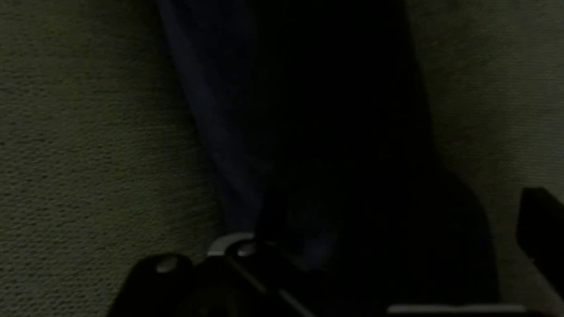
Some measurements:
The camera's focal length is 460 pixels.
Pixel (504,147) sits 36 centimetres from the camera.
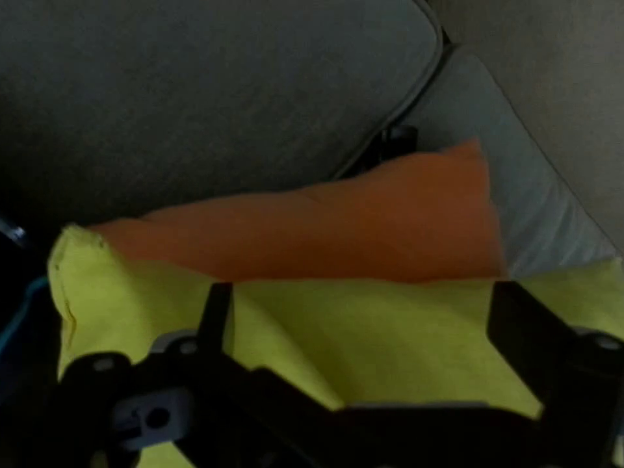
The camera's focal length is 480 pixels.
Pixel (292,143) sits 43 centimetres from the camera.
